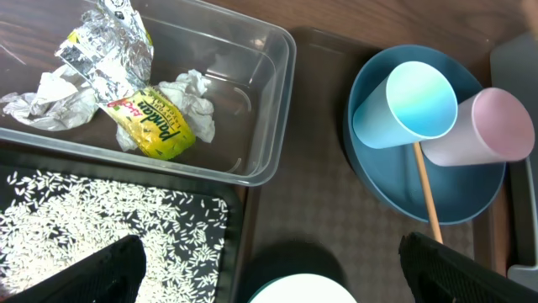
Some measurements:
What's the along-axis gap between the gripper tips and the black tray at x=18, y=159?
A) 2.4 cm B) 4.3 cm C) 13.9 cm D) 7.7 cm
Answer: C)
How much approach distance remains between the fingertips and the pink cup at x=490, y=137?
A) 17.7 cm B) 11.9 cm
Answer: A)
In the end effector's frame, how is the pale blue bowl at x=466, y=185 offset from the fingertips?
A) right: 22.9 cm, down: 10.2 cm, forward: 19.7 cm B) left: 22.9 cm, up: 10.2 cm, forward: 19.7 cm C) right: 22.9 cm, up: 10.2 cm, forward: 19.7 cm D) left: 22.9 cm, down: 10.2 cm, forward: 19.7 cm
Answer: A)
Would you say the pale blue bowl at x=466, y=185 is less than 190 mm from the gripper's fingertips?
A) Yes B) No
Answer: B)
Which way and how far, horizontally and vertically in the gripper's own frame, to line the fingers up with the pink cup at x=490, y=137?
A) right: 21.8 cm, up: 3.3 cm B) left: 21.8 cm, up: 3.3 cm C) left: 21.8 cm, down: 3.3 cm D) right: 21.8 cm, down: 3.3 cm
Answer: D)
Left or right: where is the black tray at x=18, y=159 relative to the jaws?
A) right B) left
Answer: B)
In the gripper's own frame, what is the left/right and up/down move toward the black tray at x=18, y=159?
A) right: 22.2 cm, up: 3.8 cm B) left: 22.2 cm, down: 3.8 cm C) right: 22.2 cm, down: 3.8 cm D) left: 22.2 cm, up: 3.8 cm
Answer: B)
